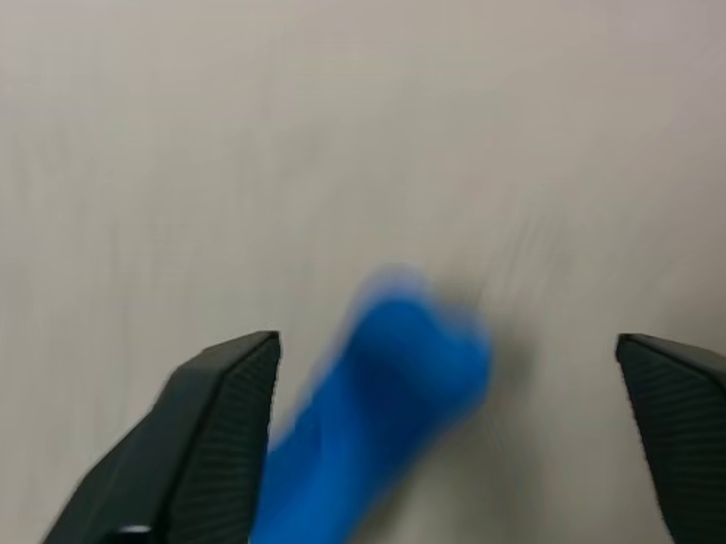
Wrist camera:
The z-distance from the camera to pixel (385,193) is 16.1 cm.
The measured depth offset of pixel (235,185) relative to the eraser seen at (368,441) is 6.4 cm.
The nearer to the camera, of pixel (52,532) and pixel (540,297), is pixel (52,532).
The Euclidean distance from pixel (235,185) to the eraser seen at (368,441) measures 9.3 cm.
